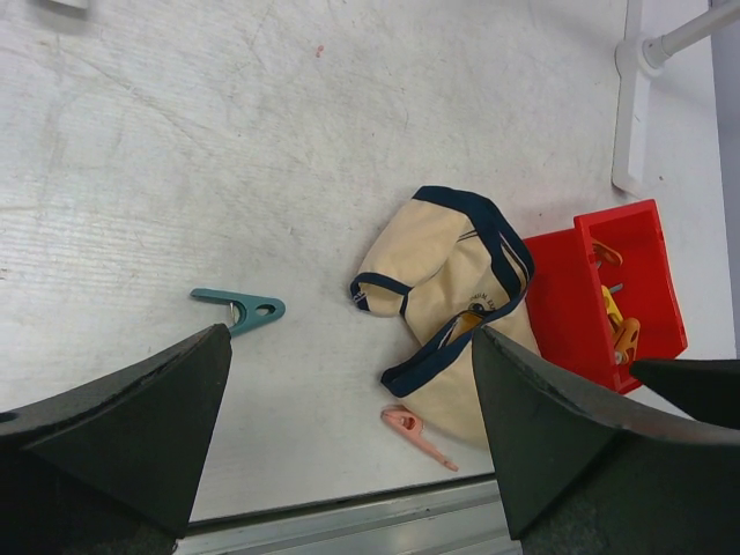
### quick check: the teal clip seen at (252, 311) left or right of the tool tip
left

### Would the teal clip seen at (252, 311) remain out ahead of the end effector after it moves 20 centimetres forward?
no

